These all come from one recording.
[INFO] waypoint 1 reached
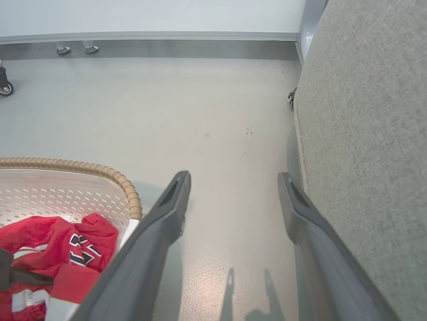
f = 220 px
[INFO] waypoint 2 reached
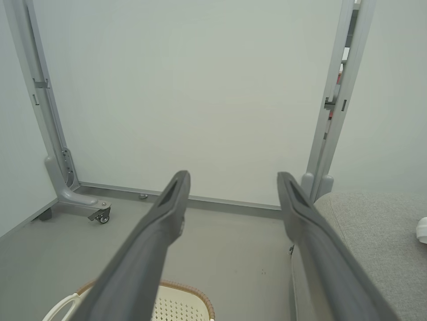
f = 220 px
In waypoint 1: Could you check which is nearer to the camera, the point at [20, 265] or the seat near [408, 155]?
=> The seat near [408, 155], it seems.
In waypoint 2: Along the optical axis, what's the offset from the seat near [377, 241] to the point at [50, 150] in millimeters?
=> Around 476 millimeters deeper.
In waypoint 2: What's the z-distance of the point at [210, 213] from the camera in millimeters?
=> The camera is 910 millimeters from the point at [210, 213].
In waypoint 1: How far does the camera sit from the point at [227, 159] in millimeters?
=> The depth is 405 millimeters.
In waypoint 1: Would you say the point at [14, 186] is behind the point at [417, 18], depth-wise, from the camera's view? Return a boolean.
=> true
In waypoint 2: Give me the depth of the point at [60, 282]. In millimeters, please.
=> About 628 millimeters.
